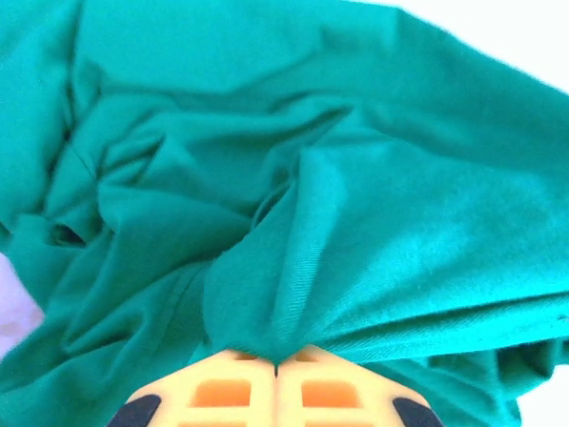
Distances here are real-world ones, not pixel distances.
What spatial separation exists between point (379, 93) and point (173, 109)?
137mm

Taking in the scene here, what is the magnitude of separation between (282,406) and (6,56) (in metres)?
0.237

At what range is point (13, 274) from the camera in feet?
0.627

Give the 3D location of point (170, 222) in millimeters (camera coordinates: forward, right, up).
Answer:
(179, -55, -4)

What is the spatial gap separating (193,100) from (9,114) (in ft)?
0.321

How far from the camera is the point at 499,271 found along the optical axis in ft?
0.352

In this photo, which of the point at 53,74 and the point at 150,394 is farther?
the point at 53,74

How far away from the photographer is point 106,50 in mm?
211

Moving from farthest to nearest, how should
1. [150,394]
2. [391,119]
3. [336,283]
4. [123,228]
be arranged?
[391,119] → [123,228] → [336,283] → [150,394]

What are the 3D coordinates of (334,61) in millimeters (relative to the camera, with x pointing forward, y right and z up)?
(262, 34, 105)

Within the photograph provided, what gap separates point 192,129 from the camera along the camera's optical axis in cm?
21.9

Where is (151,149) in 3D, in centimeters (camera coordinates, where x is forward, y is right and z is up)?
(20.5, -7.4, 3.5)

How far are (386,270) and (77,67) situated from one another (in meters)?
0.201

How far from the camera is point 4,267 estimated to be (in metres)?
0.191

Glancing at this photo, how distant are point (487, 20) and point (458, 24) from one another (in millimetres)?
37

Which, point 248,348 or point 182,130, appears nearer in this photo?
point 248,348

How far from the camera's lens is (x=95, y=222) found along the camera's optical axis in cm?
19.0

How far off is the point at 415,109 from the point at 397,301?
0.181 m

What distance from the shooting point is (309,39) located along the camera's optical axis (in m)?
0.252

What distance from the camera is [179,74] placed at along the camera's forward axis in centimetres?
22.8

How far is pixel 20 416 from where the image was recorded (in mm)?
145

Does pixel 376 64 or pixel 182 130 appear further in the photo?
pixel 376 64

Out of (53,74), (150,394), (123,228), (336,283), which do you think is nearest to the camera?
(150,394)
